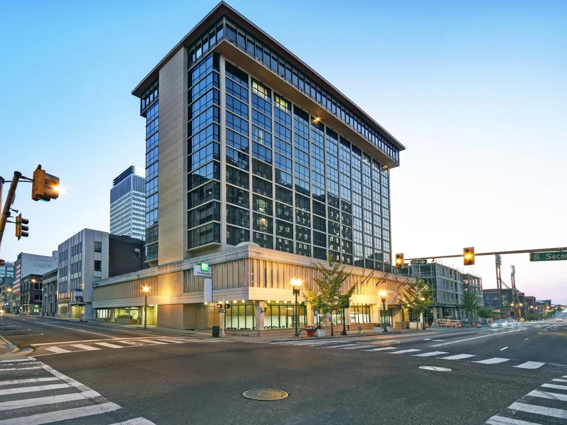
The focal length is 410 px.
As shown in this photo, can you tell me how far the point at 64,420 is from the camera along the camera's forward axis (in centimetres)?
786

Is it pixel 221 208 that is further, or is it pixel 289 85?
pixel 289 85

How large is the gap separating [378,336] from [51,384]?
38.4 m

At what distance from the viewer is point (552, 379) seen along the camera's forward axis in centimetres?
1337

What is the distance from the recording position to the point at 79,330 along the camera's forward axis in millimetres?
40576

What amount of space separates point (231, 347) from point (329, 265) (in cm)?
2618

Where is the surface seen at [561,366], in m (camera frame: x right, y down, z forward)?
(11.66, 6.48, 17.37)

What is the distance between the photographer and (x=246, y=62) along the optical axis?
64.6m

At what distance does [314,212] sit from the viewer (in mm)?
79430

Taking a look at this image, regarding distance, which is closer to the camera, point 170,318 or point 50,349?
point 50,349

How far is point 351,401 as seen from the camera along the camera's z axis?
963cm

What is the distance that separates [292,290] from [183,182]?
25392 millimetres

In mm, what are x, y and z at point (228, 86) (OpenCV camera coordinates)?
(-8642, -19620, 62856)

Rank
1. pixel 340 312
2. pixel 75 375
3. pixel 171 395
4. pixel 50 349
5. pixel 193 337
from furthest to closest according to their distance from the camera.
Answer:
pixel 340 312 → pixel 193 337 → pixel 50 349 → pixel 75 375 → pixel 171 395

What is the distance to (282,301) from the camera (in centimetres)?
4933

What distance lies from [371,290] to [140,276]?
3856 centimetres

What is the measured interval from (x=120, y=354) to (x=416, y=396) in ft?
47.2

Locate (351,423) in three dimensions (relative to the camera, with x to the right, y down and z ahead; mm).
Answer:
(1329, 4115, 7956)

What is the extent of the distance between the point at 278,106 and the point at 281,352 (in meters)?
59.1

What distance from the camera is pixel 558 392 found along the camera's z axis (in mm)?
11198

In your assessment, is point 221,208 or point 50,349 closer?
point 50,349

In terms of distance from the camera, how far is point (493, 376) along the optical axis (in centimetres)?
1375

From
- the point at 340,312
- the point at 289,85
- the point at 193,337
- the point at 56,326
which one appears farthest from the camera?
the point at 289,85
